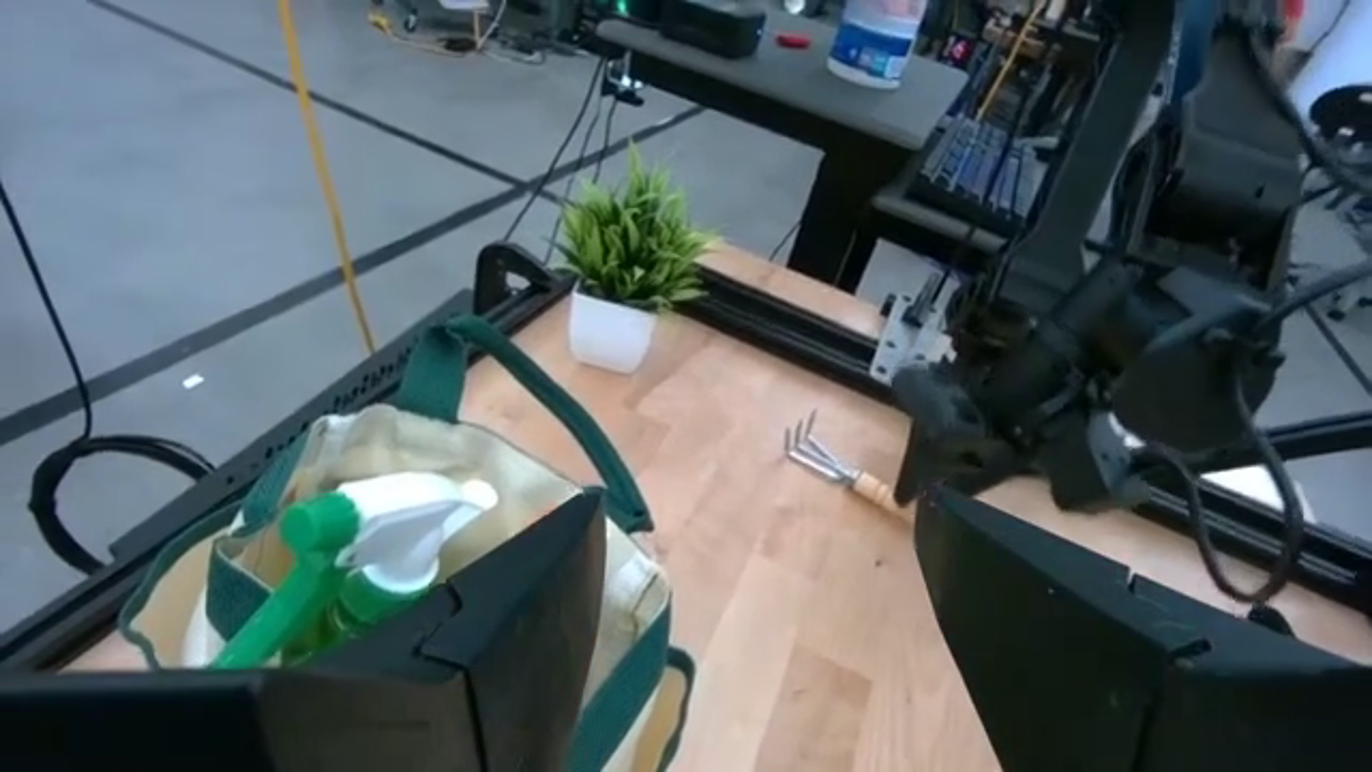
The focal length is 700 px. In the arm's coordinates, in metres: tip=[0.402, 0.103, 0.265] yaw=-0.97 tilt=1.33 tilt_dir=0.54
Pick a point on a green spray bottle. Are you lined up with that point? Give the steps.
Green spray bottle: pixel (344, 560)
Going straight down, the gripper lands: below the image
Offset right in the image ~ -0.089 m
Offset up in the image ~ 0.055 m
Image right, in the arm's axes = (cos(yaw), sin(yaw)) = (cos(-0.97), sin(-0.97)) = (0.565, -0.825)
Image up, in the arm's axes = (-sin(yaw), cos(yaw)) = (0.825, 0.565)
Move = offset right * image right + offset up * image up = -0.089 * (0.565, -0.825) + 0.055 * (0.825, 0.565) = (-0.005, 0.104) m
New position = tip + move = (0.402, 0.103) + (-0.005, 0.104) = (0.397, 0.207) m
Length of the move = sqrt((-0.005)**2 + 0.104**2) = 0.104 m
Lined up (within 0.02 m)? 0.104 >= 0.02, so no
